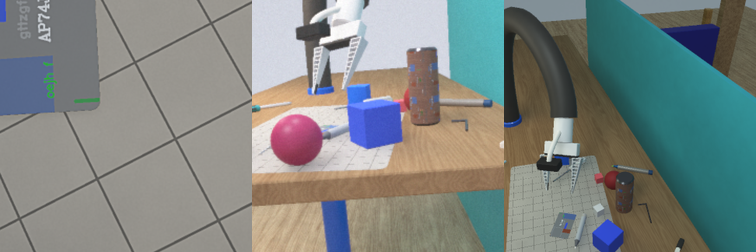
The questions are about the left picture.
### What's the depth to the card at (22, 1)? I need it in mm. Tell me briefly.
168 mm from the camera.

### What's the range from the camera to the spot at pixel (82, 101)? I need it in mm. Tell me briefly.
Approximately 165 mm.

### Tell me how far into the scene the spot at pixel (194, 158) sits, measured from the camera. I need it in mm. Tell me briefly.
Looks like 163 mm.

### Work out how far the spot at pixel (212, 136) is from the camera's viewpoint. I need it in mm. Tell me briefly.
Depth: 163 mm.

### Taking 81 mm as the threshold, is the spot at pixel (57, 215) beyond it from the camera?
yes

